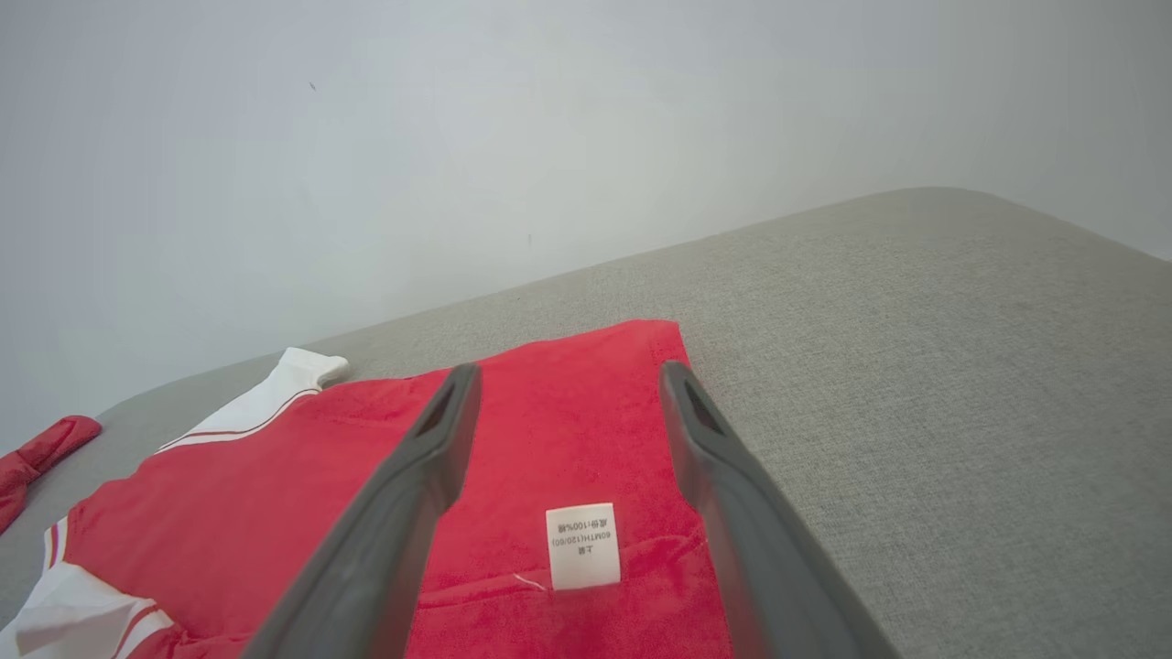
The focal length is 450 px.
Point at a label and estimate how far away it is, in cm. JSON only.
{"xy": [581, 544], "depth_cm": 16.0}
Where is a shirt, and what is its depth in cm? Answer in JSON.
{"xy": [580, 421], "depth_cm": 23.1}
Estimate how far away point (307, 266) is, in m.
0.592
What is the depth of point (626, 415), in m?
0.224
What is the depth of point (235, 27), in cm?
44.9
